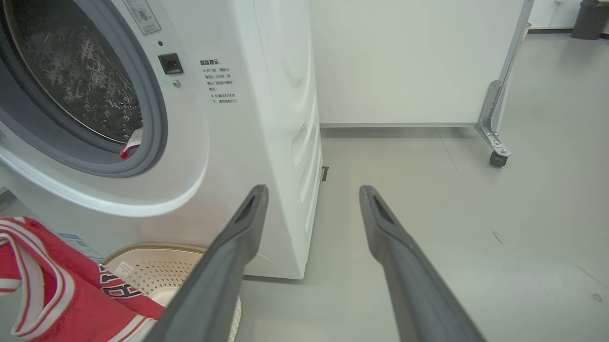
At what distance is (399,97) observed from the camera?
818mm

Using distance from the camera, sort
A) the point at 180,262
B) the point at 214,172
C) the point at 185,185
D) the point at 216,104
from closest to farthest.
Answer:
the point at 216,104, the point at 214,172, the point at 185,185, the point at 180,262

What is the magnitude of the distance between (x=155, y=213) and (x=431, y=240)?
62.3cm

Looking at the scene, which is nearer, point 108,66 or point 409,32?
point 108,66

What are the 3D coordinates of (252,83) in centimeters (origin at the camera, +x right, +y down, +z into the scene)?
(-5.3, -11.1, 25.0)

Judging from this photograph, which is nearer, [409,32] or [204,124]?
[204,124]

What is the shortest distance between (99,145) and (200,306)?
0.532 meters

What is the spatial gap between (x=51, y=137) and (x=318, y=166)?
2.057 ft

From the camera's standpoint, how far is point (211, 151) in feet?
1.009

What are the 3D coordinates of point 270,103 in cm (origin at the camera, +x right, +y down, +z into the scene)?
(-4.1, -10.6, 29.8)

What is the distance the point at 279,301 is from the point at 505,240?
1.861 ft

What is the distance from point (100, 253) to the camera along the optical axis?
567 mm

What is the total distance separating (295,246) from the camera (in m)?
0.440

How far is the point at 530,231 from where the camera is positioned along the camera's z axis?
558mm

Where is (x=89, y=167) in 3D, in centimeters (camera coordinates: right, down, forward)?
(-36.9, -3.2, 39.5)

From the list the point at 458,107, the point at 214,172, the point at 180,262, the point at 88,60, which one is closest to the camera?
the point at 214,172

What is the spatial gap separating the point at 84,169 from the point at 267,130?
35.5 cm

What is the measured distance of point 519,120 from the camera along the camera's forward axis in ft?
3.120

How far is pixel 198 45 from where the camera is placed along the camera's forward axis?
22.8cm

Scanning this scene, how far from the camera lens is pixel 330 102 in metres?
0.872

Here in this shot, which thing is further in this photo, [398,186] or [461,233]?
[398,186]

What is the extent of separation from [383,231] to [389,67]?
833 millimetres

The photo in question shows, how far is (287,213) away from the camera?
0.379 metres
